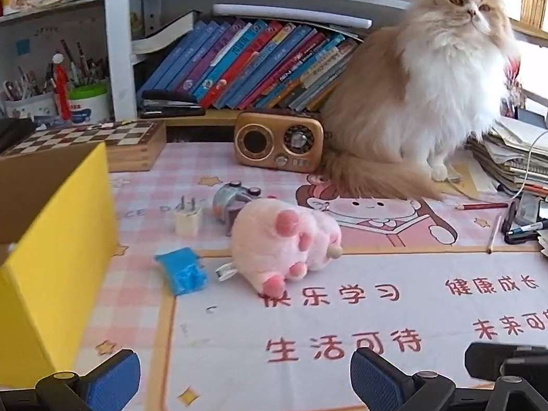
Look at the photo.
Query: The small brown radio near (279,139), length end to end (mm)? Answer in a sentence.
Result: The true length of the small brown radio near (279,139), not its pixel size, is 139 millimeters.
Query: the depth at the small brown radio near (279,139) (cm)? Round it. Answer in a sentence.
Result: From where the picture was taken, the small brown radio near (279,139) is about 57 centimeters away.
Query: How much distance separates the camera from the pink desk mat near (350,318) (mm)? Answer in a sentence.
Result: The pink desk mat near (350,318) is at a depth of 336 millimeters.
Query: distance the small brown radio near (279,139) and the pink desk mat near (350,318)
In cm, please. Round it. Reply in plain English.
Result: Straight-line distance, the small brown radio near (279,139) to the pink desk mat near (350,318): 34 centimeters.
